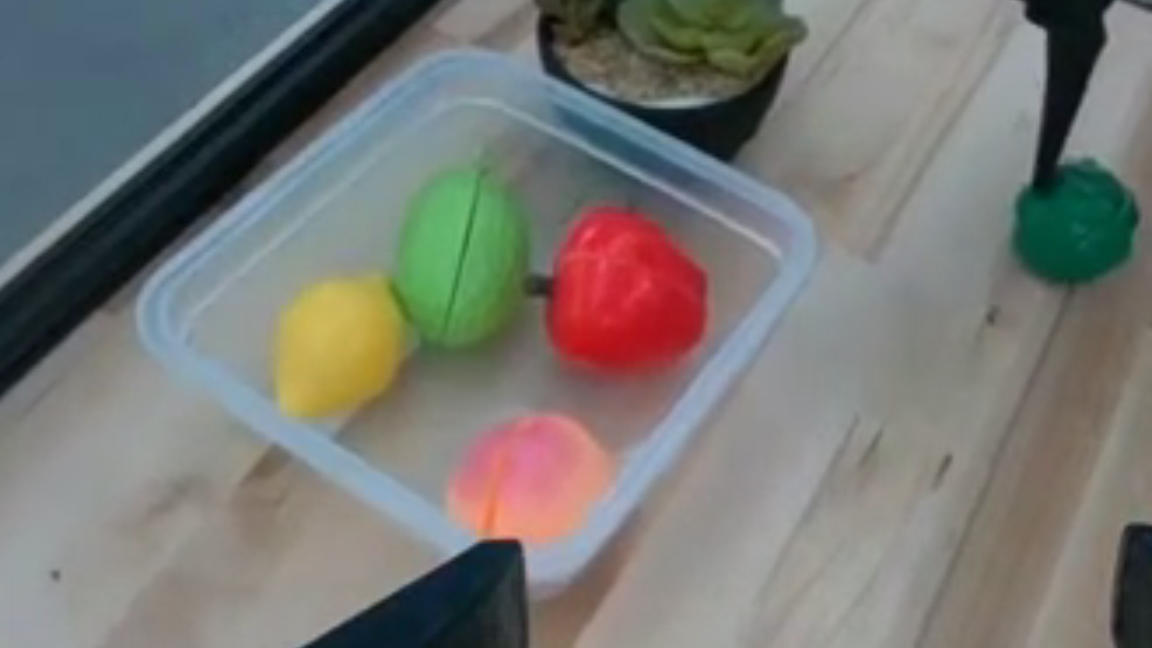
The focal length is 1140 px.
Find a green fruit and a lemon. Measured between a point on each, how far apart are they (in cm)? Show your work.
Green fruit: pixel (463, 239), depth ≈ 40.4 cm
Lemon: pixel (337, 345), depth ≈ 38.3 cm
Difference across the image ≈ 5.4 cm
Depth difference = 40.4 - 38.3 = 2.1 cm
Distance = √(difference across the image² + depth difference²) = √(5.4² + 2.1²) = 5.8 cm
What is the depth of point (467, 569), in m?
0.099
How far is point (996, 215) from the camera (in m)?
0.498
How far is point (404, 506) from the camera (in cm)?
32.2
